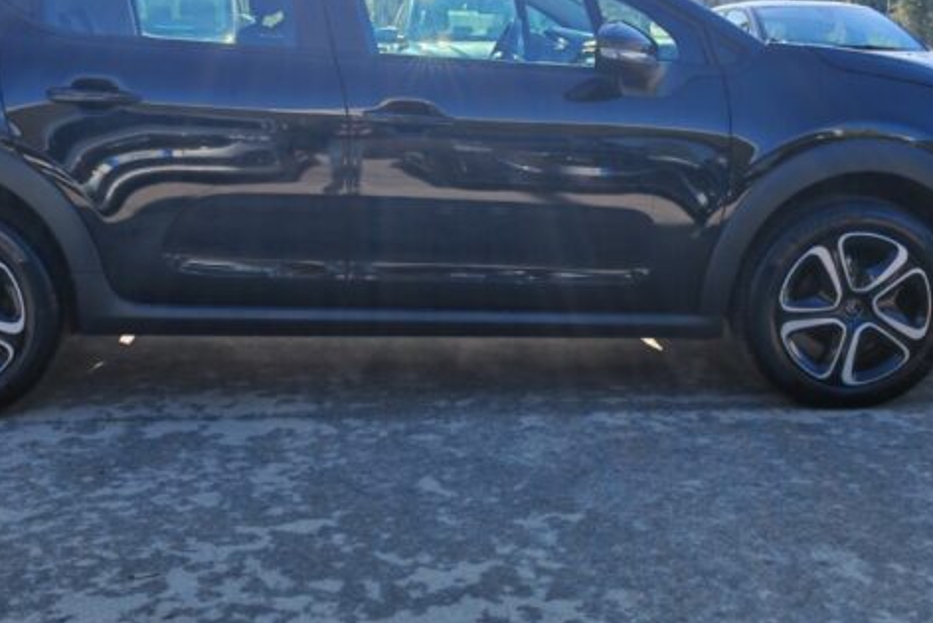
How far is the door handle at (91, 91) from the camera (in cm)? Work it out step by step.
Endpoints: (46, 94), (133, 94)
Actual size ≈ 22.6 cm
Size in pixels = 133 - 46 = 87 px
Focal length ≈ 1180 px
Depth = focal length · actual size / size in pixels = 1180 · 22.6 / 87 = 306.5 cm
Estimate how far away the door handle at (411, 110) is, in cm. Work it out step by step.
Endpoints: (364, 115), (448, 117)
Actual size ≈ 22.5 cm
Size in pixels = √((448 - 364)² + (117 - 115)²) = 84 px
Depth = focal length · actual size / size in pixels = 1180 · 22.5 / 84 = 316.1 cm
